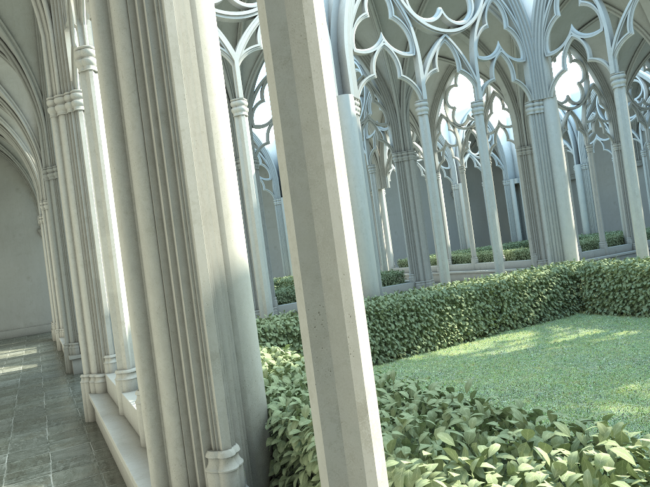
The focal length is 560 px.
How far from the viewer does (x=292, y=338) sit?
23.4 ft

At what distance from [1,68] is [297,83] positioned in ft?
49.6

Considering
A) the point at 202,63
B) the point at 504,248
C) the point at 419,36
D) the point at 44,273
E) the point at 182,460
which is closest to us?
the point at 182,460

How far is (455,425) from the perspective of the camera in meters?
2.69

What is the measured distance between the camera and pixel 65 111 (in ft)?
22.9

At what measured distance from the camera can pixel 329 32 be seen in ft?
29.7

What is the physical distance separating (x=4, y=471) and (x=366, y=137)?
13.1 metres

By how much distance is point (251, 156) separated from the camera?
8224 millimetres

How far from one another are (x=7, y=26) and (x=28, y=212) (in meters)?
13.5

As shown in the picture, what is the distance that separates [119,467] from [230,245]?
10.0 feet

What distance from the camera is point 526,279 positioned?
903 centimetres

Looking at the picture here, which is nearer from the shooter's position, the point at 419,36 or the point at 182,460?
the point at 182,460

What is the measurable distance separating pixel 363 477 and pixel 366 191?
7616 mm

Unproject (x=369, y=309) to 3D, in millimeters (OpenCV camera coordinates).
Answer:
(599, 892, 7644)

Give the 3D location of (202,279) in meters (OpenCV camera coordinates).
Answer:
(-0.60, 0.18, 2.78)

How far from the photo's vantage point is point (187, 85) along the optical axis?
286cm

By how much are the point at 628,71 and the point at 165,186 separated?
2023 cm

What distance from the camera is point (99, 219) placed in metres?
5.64

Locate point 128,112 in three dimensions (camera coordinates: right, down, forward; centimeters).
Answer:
(-101, -67, 289)

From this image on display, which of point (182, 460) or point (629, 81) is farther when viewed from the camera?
point (629, 81)

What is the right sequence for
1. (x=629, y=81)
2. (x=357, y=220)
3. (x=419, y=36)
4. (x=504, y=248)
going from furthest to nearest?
(x=504, y=248)
(x=629, y=81)
(x=419, y=36)
(x=357, y=220)

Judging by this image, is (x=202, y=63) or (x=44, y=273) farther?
(x=44, y=273)

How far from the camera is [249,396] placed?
3.05 meters
